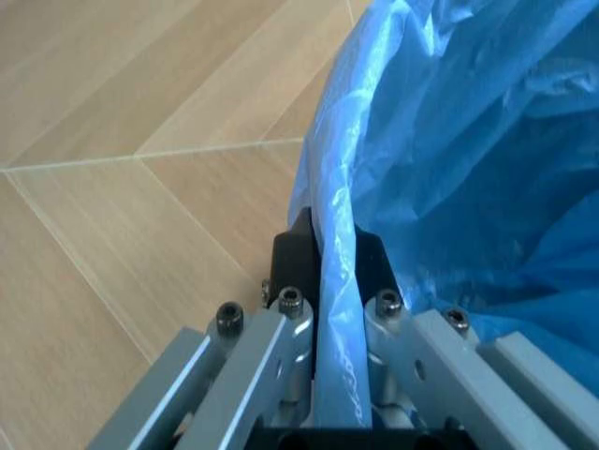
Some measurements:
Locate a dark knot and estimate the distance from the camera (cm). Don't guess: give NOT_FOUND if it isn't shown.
NOT_FOUND
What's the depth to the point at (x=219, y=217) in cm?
approximately 45.0 cm
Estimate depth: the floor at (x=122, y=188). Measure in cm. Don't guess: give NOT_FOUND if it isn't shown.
approximately 46.0 cm
